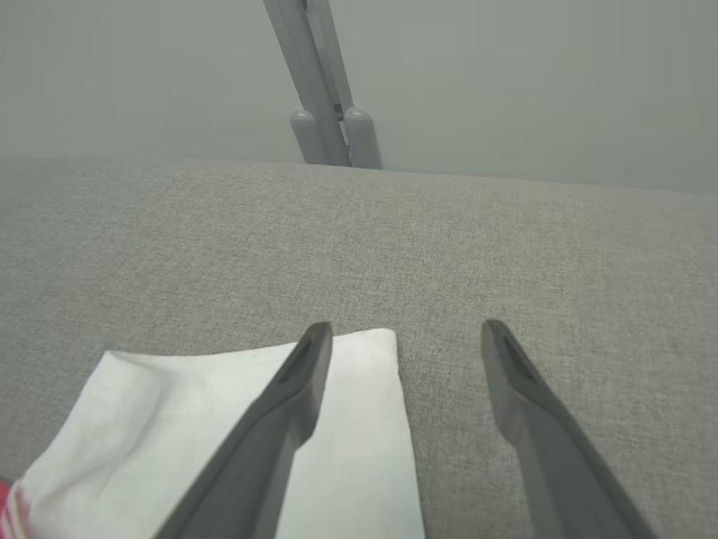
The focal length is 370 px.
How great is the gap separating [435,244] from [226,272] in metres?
0.102

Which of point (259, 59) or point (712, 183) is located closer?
point (712, 183)

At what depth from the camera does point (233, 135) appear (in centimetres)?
60.8

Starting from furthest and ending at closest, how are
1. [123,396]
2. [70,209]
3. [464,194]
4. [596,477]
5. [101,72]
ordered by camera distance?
1. [101,72]
2. [70,209]
3. [464,194]
4. [123,396]
5. [596,477]

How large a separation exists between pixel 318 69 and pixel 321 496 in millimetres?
467

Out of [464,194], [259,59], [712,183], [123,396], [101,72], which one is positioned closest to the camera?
[123,396]

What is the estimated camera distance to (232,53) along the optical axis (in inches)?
19.30

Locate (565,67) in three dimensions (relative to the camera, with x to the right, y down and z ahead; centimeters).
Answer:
(20.3, -20.0, 35.4)

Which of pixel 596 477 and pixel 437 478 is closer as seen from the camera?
pixel 596 477

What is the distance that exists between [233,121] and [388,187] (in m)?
0.454

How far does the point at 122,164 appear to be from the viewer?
29.2 cm

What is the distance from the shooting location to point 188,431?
0.446ft

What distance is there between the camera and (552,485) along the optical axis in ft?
0.187

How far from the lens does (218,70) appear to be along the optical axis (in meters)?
0.519

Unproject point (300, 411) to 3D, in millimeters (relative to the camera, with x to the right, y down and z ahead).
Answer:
(-13, 32, 82)

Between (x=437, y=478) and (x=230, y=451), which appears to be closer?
(x=230, y=451)

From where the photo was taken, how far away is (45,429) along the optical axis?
0.498 ft

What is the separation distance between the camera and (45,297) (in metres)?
0.204

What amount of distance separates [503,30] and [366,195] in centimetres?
27.2

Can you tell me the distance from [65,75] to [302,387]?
0.780m

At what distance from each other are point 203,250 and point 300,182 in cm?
6.9

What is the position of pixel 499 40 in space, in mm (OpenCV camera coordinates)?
(138, -225, 363)

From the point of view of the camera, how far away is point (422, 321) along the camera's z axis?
0.481 ft
